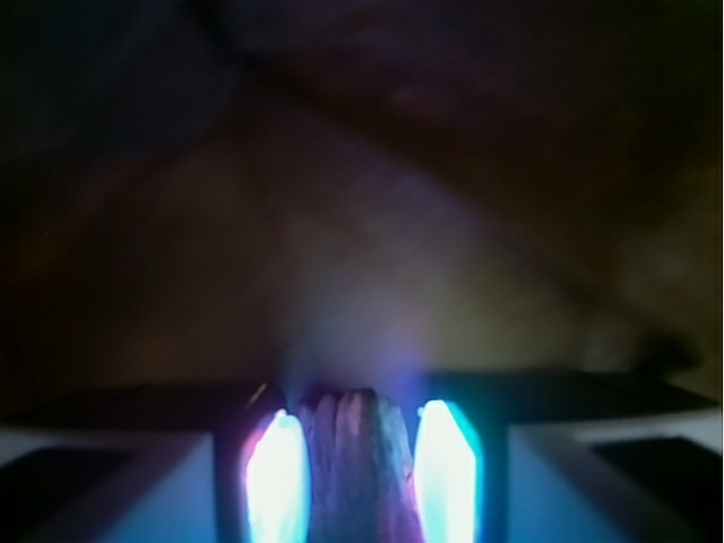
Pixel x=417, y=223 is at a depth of 2.9 in.
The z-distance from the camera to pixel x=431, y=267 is 2.9 in.
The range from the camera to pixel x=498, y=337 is 2.9 in.
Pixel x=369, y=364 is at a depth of 2.8 in.
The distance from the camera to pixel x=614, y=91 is 2.7 in.
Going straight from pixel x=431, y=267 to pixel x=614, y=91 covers 2.0 in.
